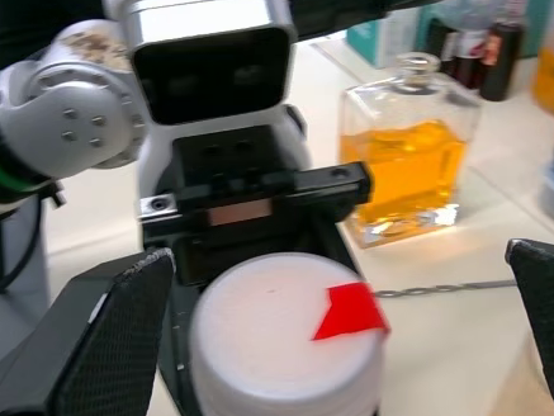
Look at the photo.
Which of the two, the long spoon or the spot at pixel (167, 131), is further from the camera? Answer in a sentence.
It's the long spoon.
